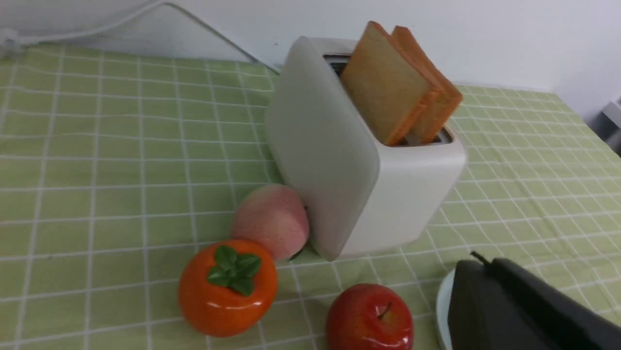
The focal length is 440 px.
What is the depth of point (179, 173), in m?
0.511
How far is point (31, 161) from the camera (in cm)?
46.3
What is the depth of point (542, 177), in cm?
75.6
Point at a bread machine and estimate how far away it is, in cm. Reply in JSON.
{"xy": [368, 194], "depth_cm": 38.3}
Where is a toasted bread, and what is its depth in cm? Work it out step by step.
Pixel: (388, 104)
Edge pixels: (358, 111), (410, 56)
Size in pixels = √((410 − 358)² + (111 − 56)²) = 76 px
Actual size ≈ 6.9 cm
Depth = focal length × actual size ÷ size in pixels = 440 × 6.9 ÷ 76 = 39.9 cm
